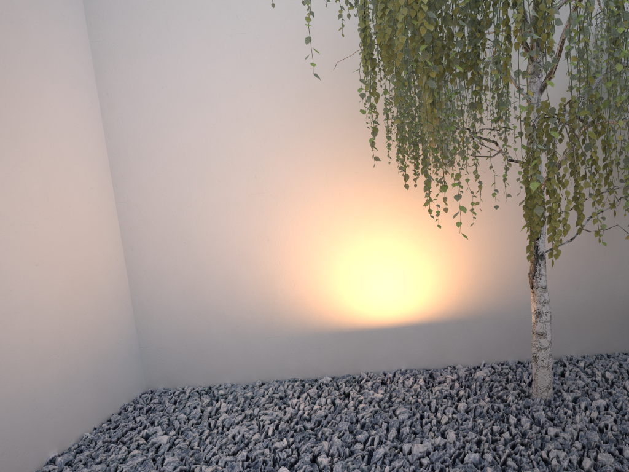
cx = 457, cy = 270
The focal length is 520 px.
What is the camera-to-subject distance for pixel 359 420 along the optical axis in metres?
2.62

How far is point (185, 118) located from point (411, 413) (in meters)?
2.10

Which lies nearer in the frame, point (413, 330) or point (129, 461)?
point (129, 461)

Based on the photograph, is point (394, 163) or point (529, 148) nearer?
point (529, 148)

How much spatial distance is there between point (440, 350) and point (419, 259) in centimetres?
59

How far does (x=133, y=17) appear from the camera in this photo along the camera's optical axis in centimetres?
283

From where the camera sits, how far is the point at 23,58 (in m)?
2.37

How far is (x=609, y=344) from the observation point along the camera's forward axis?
3.29m

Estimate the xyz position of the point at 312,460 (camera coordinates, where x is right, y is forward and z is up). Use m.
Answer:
(-0.63, 2.27, -0.83)

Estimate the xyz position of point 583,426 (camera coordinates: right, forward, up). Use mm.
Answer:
(583, 2384, -716)

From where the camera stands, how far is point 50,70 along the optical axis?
8.32 feet

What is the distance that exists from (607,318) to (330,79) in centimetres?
222

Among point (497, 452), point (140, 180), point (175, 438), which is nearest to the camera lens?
point (497, 452)

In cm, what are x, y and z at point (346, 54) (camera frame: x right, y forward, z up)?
(-66, 292, 122)

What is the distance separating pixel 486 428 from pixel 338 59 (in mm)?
2169

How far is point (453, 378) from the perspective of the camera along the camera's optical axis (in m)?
3.05

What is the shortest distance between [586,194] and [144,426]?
2.74m

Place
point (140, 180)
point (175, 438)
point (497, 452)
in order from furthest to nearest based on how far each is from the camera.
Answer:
point (140, 180), point (175, 438), point (497, 452)

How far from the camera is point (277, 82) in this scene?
115 inches

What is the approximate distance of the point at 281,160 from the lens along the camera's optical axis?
9.83 feet

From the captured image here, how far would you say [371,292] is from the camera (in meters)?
3.16

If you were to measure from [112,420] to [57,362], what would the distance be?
1.56ft

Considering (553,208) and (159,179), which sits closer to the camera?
(553,208)
